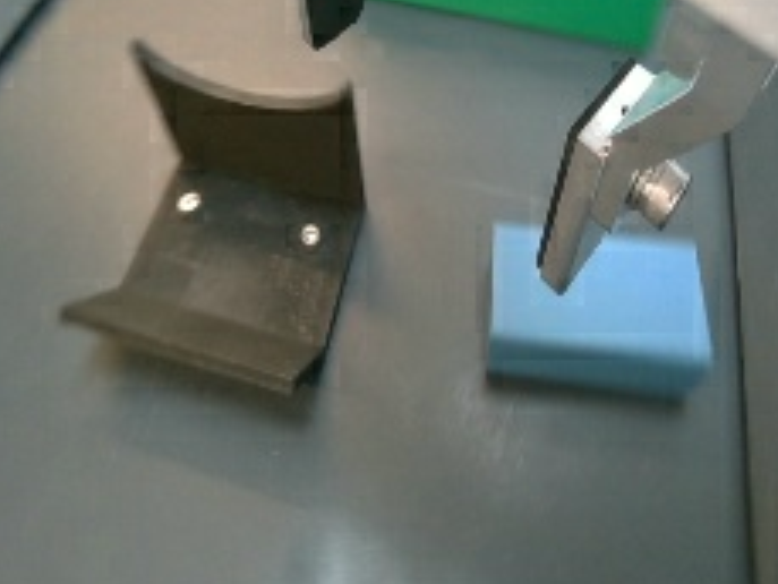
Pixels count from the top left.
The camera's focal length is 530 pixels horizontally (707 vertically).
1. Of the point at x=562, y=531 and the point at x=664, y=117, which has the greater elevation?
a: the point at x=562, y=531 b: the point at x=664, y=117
b
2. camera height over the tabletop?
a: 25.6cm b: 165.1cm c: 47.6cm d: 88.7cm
a
